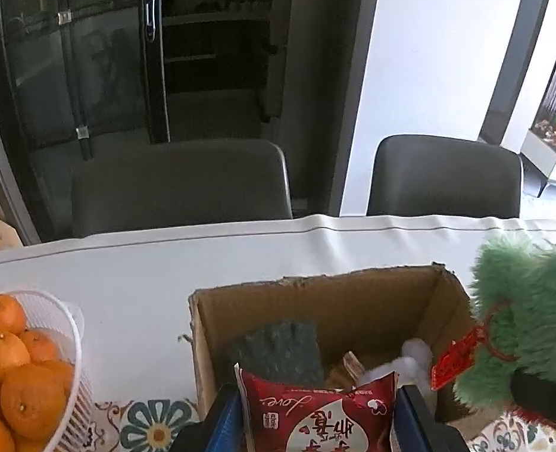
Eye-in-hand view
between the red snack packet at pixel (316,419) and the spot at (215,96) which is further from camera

spot at (215,96)

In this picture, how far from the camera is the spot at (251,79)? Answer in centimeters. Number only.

303.4

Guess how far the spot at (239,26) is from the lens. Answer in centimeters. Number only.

272.4

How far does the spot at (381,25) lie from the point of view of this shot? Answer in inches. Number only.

44.5

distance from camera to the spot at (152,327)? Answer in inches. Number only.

17.0

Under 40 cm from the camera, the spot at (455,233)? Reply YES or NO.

NO

